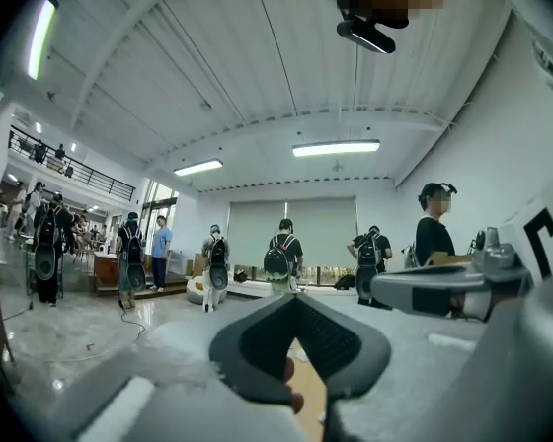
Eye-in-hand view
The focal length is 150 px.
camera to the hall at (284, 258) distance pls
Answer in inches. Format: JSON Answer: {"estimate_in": 65.5}
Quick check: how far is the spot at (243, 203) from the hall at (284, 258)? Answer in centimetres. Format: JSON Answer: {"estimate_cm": 283.3}
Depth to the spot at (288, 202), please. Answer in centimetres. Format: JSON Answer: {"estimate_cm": 372.7}
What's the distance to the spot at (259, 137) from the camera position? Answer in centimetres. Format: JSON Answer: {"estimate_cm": 191.3}
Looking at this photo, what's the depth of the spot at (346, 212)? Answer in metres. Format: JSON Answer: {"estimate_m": 3.218}
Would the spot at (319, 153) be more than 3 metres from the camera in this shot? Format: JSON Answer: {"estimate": false}
